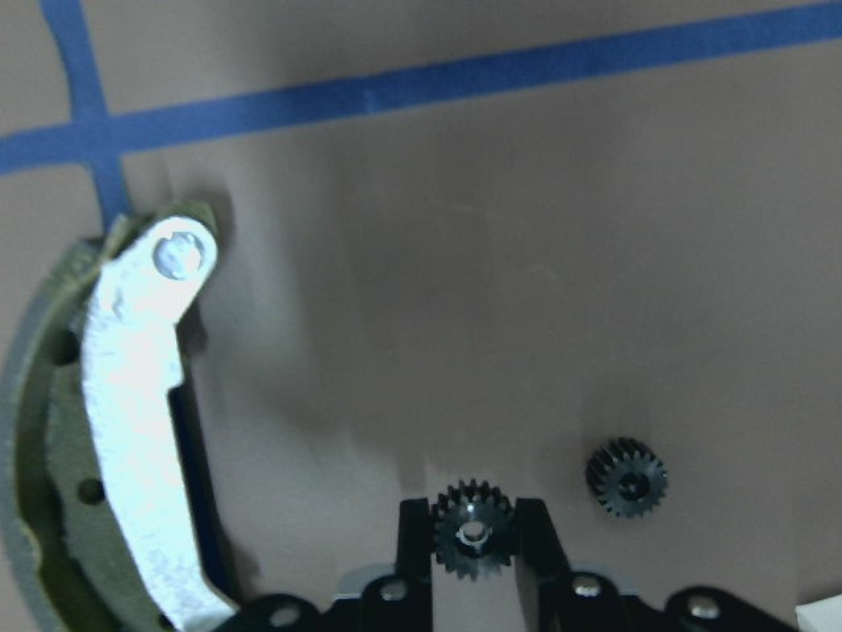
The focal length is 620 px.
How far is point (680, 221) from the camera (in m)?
0.178
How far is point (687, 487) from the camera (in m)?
0.196
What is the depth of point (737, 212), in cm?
17.9
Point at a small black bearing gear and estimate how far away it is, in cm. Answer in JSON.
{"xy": [626, 477], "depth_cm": 19.0}
